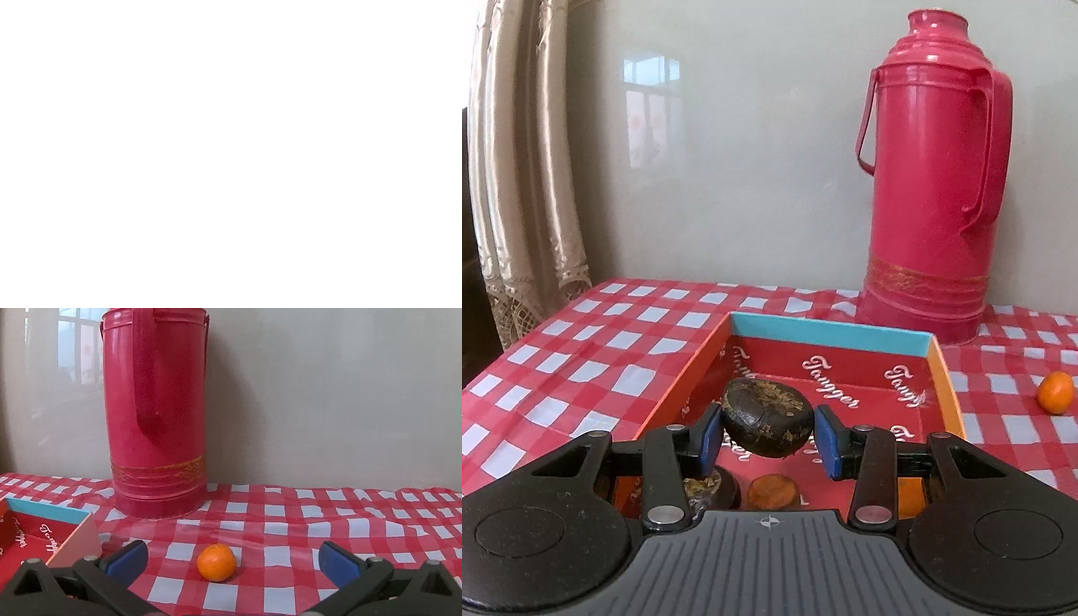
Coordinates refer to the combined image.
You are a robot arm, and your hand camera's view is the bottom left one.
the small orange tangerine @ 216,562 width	4.0 centimeters
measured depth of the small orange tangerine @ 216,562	24.8 centimeters
